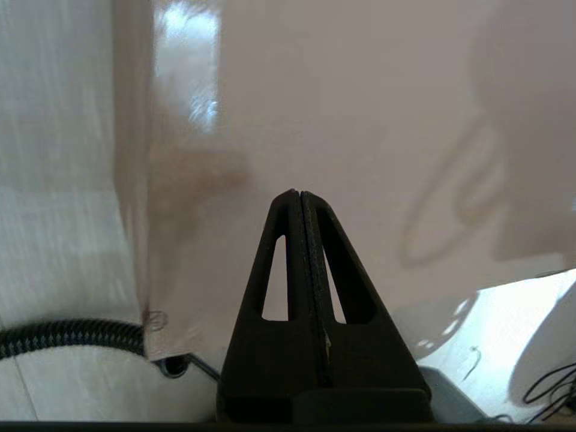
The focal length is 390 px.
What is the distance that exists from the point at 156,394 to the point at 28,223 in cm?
25.2

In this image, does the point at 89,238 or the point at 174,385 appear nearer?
the point at 89,238

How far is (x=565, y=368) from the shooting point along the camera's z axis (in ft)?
2.736

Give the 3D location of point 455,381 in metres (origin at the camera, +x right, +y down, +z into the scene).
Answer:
(0.276, 0.276, 0.655)

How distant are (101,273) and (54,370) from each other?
4.42 inches

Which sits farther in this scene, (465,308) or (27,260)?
(465,308)

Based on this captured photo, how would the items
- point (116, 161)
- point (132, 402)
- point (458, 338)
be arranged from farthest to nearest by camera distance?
point (458, 338) > point (132, 402) > point (116, 161)

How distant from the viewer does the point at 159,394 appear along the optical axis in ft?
1.427

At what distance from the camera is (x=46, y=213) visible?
0.287 meters

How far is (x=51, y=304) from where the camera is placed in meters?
0.322

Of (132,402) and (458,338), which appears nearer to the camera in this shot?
(132,402)

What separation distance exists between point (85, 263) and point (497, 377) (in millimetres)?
726

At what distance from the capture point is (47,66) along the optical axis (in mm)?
243

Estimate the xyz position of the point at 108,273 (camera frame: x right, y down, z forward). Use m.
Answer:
(-0.161, 0.051, 0.337)

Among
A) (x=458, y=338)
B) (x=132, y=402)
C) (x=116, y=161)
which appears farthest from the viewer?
(x=458, y=338)

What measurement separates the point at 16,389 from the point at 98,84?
0.955ft

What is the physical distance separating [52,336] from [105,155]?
160mm

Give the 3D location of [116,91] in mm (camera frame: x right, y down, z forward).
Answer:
(-116, -84, 255)

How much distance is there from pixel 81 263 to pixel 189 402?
245 millimetres

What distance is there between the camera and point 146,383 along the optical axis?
417 mm

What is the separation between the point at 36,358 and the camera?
1.109 ft

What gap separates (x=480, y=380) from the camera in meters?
0.698

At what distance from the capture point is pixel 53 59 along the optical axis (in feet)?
0.794
